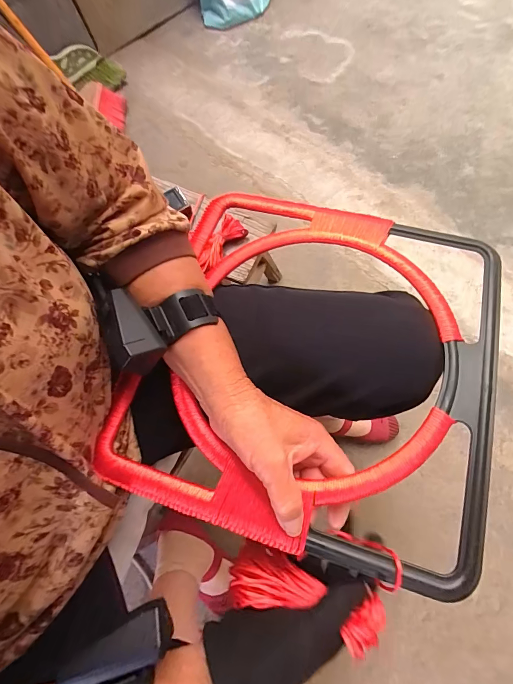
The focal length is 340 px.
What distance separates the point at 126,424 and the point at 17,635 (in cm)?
17.2

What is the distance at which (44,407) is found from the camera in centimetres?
24.9

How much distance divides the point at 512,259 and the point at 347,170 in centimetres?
56.4

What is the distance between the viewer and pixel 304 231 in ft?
1.251

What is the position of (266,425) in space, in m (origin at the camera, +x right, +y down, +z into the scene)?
(0.009, 0.062, 0.266)

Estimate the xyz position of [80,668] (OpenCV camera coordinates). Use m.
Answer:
(-0.116, 0.219, 0.257)

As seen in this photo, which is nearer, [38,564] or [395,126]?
[38,564]

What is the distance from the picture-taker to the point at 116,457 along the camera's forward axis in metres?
0.322

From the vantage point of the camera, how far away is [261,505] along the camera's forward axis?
11.09 inches

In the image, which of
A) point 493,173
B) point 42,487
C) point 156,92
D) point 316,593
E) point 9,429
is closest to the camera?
point 9,429

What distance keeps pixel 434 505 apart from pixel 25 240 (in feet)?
2.650

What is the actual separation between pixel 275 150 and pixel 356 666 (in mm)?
1318

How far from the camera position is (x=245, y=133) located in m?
1.195

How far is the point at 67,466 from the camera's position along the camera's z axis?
264 mm

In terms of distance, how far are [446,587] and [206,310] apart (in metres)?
0.275

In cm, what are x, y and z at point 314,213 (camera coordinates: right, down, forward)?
(7.0, -15.2, 39.2)

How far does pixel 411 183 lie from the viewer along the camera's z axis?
1066 millimetres

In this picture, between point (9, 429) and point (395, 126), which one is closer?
point (9, 429)

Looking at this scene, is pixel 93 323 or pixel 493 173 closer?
pixel 93 323

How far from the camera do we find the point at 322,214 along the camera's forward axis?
15.23 inches

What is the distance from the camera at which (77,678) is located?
10.01 inches

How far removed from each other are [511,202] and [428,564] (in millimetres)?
988

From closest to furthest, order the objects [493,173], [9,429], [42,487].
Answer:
[9,429] → [42,487] → [493,173]
